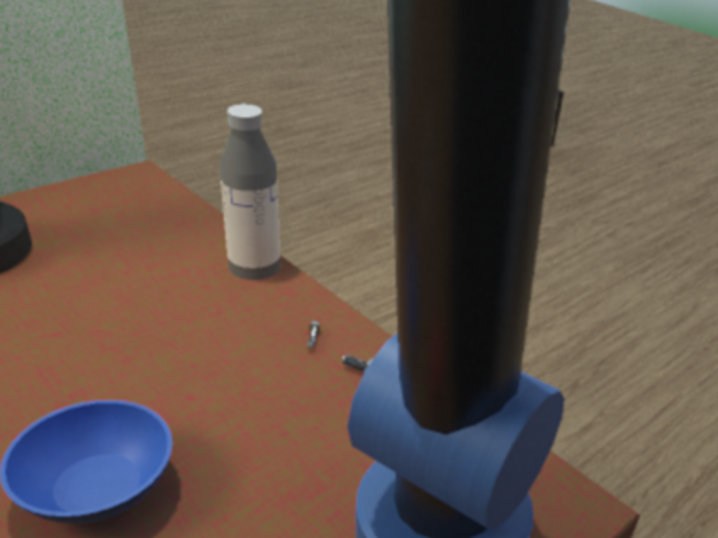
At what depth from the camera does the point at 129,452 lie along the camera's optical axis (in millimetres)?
572

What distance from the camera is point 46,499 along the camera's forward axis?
1.748 ft

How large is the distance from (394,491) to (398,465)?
6.0cm

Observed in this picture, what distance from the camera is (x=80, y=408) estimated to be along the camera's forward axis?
22.55 inches

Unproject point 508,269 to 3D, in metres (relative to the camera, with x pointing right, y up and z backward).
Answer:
(0.070, 0.000, -0.343)

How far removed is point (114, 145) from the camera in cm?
101.3

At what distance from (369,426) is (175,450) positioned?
8.10 inches

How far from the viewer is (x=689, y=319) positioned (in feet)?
6.527

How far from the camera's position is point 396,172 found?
1.111 feet

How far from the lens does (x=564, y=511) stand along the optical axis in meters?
0.533

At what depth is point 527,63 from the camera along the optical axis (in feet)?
0.923

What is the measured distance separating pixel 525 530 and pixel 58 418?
34.6 centimetres

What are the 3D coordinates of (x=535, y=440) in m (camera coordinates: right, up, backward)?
(0.106, -0.103, -0.431)

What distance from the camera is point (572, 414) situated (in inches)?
65.18

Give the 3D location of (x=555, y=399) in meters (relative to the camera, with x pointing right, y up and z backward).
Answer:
(0.119, -0.078, -0.432)
